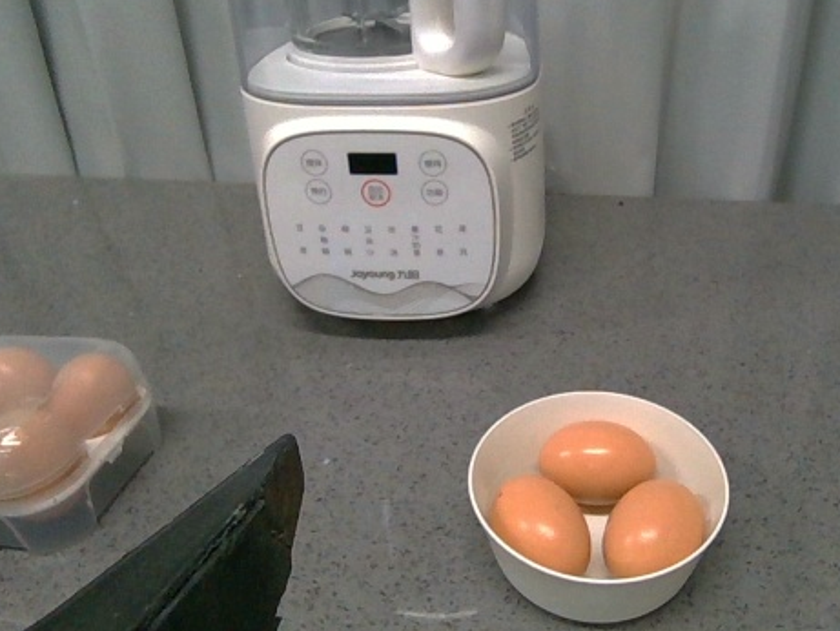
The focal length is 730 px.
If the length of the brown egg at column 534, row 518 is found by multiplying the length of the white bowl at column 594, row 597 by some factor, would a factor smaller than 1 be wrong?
no
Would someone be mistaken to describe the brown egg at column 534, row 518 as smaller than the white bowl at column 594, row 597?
no
